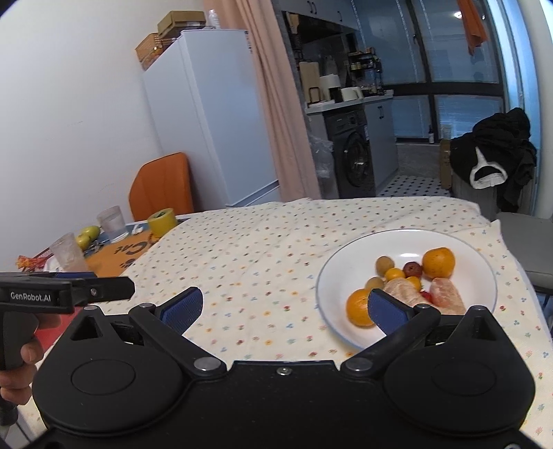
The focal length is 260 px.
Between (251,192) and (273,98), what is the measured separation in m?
0.497

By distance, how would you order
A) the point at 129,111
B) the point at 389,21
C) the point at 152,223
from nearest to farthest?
the point at 152,223 < the point at 129,111 < the point at 389,21

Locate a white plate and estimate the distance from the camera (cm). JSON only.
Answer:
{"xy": [340, 268], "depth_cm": 31.4}

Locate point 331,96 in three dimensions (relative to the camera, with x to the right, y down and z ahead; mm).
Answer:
(402, -1126, 1963)

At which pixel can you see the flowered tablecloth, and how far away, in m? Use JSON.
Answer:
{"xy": [263, 249], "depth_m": 0.455}

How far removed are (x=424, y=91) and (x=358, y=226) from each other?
2487 millimetres

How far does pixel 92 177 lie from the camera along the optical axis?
1.088 m

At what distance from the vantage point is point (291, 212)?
562mm

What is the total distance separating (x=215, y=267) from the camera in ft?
1.405

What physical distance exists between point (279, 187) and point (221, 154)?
39.8 centimetres

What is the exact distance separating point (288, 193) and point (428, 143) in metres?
1.836

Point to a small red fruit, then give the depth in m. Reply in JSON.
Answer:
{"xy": [412, 268], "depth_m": 0.279}

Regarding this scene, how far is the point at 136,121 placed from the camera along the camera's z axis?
1.216 m

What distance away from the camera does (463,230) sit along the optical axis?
0.327 meters

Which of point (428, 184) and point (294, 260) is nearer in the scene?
point (294, 260)

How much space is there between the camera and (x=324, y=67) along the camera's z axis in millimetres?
2246

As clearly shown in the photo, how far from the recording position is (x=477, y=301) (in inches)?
8.17

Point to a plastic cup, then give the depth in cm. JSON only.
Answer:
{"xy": [69, 252], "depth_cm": 44.7}

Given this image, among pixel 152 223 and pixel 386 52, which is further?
pixel 386 52

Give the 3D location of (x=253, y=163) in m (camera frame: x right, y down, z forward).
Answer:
(-0.147, -0.318, 1.222)

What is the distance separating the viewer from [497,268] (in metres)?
0.255
